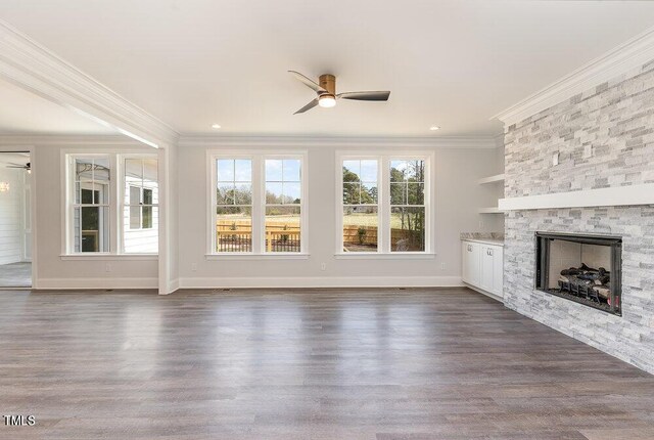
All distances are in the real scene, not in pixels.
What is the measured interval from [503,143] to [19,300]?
8411mm

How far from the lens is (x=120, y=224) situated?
6.27 metres

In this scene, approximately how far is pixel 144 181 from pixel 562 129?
6690 millimetres

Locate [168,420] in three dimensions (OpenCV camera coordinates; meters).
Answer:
(-1.04, 1.30, 2.20)

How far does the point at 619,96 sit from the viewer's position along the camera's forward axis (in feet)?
10.3

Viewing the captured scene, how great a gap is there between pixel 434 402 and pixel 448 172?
4652 millimetres

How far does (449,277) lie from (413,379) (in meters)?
3.83

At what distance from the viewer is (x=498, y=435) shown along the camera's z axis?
2035mm

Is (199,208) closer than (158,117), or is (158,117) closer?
(158,117)

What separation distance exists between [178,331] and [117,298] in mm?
2269

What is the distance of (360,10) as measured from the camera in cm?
238

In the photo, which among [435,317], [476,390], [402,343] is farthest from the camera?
[435,317]

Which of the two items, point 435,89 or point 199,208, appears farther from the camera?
point 199,208

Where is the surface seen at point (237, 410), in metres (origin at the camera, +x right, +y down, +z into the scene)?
(-0.61, 1.30, 2.29)

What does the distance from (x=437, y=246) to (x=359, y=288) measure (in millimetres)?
1655

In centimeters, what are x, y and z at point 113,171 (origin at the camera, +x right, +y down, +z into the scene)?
(-394, -90, 623)

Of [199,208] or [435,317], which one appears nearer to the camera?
[435,317]

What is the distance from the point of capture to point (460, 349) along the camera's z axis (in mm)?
3314

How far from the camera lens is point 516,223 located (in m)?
4.67

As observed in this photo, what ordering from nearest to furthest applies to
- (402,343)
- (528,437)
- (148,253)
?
(528,437), (402,343), (148,253)

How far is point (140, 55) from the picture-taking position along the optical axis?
3.05m

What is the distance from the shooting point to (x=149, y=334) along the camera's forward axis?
148 inches

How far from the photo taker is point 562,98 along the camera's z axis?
12.5 feet
